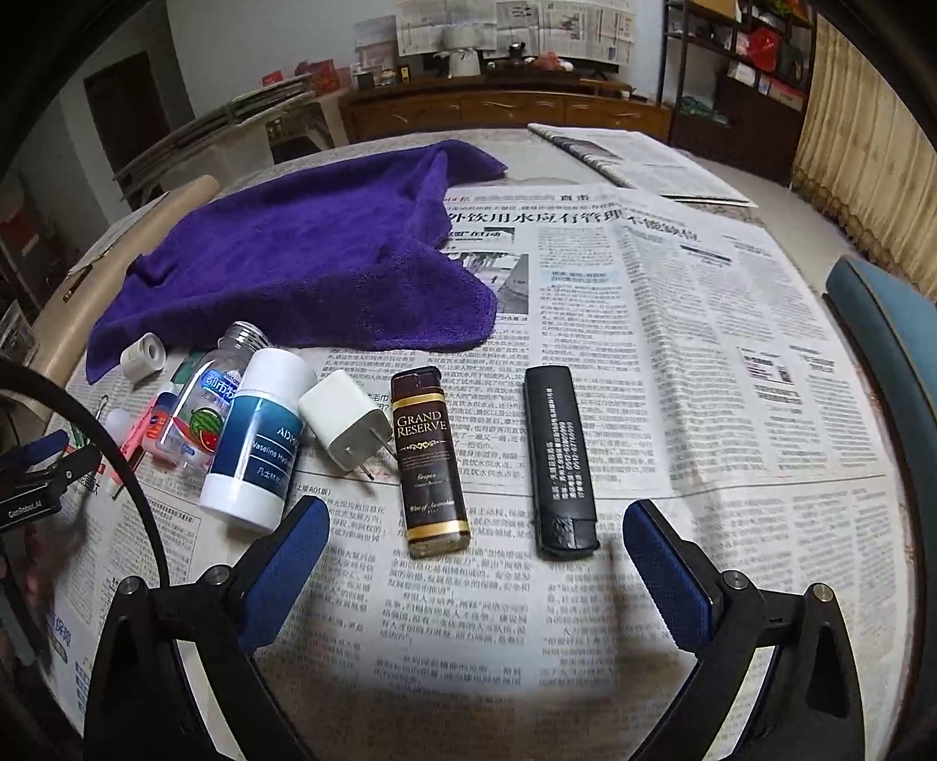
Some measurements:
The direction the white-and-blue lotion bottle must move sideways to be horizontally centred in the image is right.
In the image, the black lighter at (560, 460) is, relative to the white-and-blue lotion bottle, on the right.
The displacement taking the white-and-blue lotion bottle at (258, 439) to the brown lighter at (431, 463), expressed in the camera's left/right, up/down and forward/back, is 6.7 cm right, 0.9 cm down and 1.4 cm forward.
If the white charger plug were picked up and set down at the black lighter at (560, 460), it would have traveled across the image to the right.
